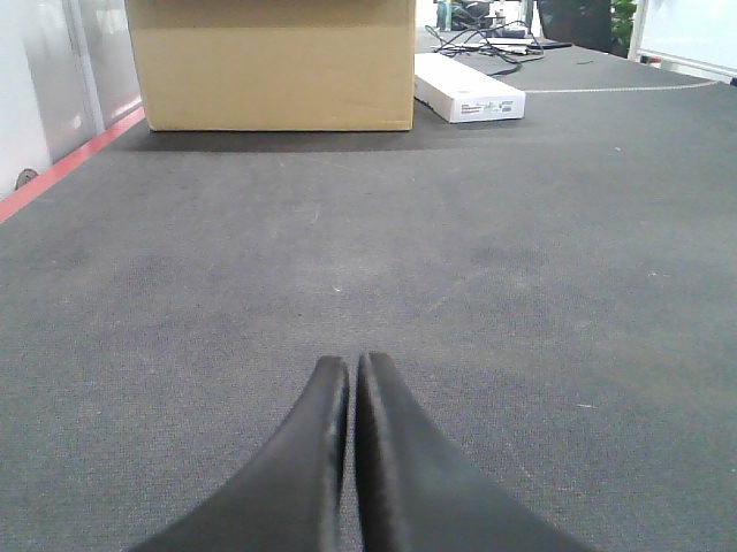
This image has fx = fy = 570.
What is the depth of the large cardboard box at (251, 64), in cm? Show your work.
Physical size ~ 44.6 cm
Endpoints: (136, 64), (412, 64)
Size in pixels = 412 - 136 = 276 px
Distance from the camera = focal length * physical size / size in pixels = 570 * 44.6 / 276 = 92.1 cm
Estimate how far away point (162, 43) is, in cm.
90.8
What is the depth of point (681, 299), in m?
0.463
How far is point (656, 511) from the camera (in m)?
0.284
